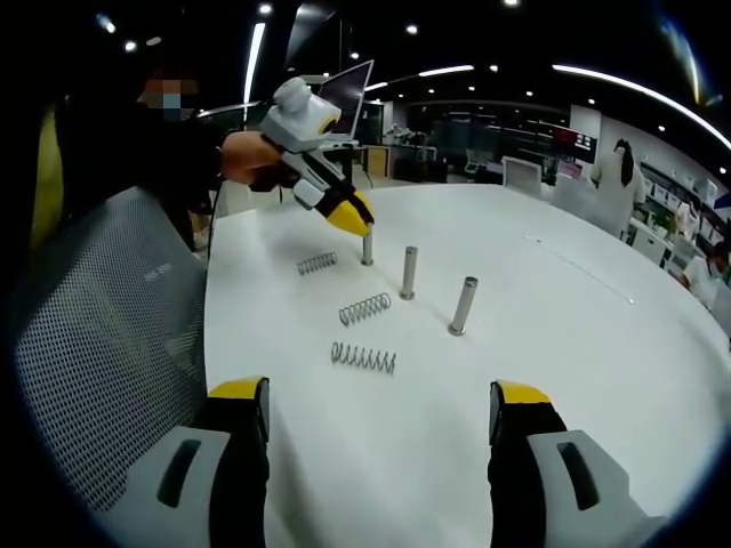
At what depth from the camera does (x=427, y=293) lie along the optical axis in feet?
0.890

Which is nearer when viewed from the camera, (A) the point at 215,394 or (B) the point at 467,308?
(A) the point at 215,394

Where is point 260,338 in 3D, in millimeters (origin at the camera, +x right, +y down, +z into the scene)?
(-107, 56, 204)

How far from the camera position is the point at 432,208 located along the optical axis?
0.570 m

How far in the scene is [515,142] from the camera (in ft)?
11.883

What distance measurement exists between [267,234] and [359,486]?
415 mm

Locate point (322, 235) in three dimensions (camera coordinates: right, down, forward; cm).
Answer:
(-9.0, -7.5, 40.6)

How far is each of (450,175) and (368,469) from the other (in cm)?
522.8

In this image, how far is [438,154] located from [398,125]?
1280 mm

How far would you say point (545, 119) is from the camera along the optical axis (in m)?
3.076

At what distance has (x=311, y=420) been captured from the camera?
0.142 meters

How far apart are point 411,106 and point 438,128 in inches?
36.88

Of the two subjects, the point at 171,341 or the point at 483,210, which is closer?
the point at 171,341

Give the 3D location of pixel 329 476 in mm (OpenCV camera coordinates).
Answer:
(-28, 120, 109)

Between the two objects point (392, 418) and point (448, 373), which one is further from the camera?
point (448, 373)

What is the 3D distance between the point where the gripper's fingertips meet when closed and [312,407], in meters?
0.063

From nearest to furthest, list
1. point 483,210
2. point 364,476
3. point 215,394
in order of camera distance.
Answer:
1. point 215,394
2. point 364,476
3. point 483,210

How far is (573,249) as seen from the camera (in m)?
0.421

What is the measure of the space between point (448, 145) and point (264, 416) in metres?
5.568

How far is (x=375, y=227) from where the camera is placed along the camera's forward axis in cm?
43.9

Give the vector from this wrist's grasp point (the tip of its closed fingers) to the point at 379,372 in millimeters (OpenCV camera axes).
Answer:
(0, 12, 55)

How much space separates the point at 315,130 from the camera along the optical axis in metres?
0.222

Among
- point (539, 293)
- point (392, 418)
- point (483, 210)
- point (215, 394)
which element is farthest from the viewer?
point (483, 210)

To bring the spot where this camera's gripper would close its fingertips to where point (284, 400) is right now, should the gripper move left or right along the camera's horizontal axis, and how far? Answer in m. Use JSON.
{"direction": "left", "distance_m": 0.070}

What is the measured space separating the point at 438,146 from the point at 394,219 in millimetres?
5213

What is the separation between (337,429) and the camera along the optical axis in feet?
0.454

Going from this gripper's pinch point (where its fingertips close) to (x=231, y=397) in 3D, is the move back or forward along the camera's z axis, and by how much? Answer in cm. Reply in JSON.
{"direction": "back", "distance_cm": 5.4}
